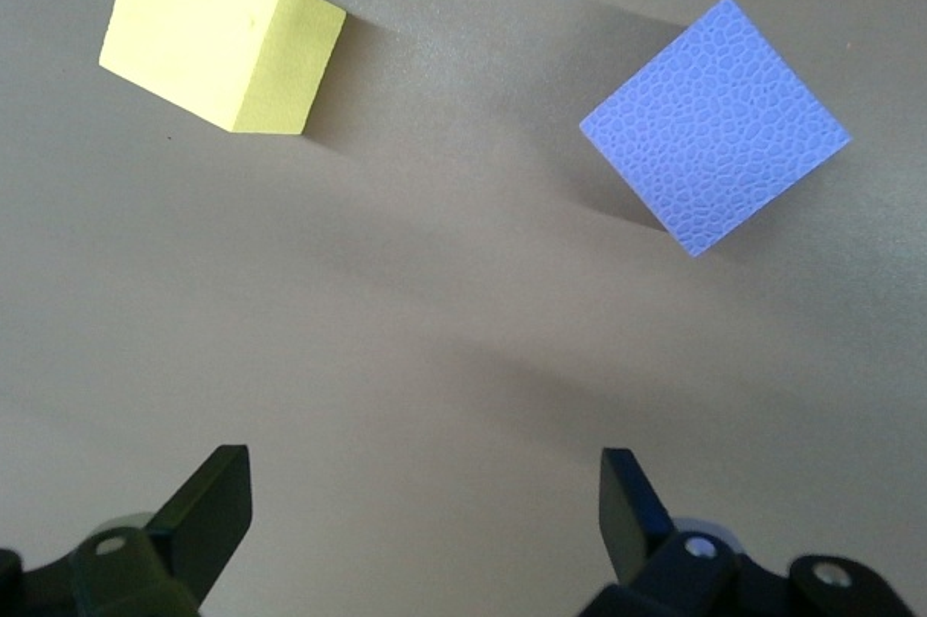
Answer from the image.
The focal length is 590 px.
**Where would you grab the purple block seen at (717,128), its right or left side, to pull it in toward the middle of the image?**
Left.

**With scissors working down from the picture's top, which of the yellow block seen at (215,34) or the purple block seen at (717,128) do they reach first?**
The yellow block.

**From the camera's spot, on which side of the yellow block seen at (215,34) should I tell someone to look for the purple block seen at (717,128), right or left?**
Right.

